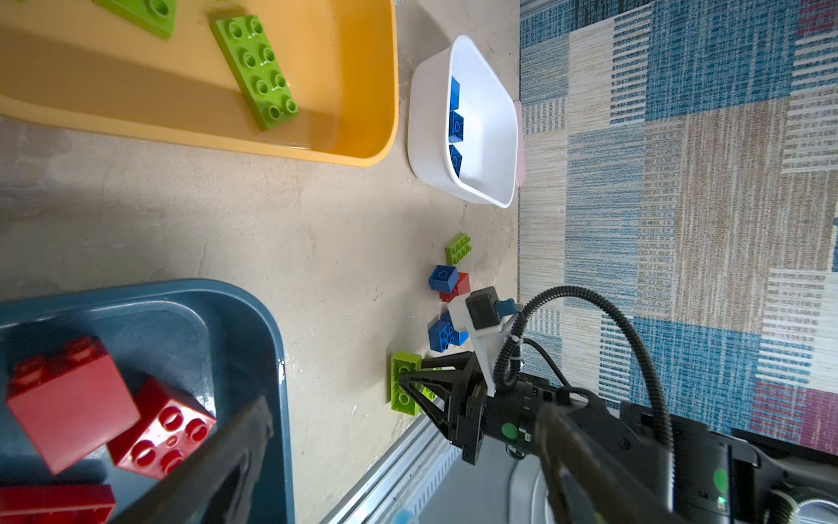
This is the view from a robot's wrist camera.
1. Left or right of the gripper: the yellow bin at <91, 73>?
left
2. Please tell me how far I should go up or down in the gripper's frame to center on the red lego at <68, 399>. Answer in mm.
down by 22
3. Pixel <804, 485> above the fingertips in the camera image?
no
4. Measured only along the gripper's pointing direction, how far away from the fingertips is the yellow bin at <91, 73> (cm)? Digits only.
10.7
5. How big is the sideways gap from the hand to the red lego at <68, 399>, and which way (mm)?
left by 147
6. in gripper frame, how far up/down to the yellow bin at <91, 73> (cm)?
up by 9.8
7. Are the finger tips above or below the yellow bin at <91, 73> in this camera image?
below
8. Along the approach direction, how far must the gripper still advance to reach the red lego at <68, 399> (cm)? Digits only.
2.4
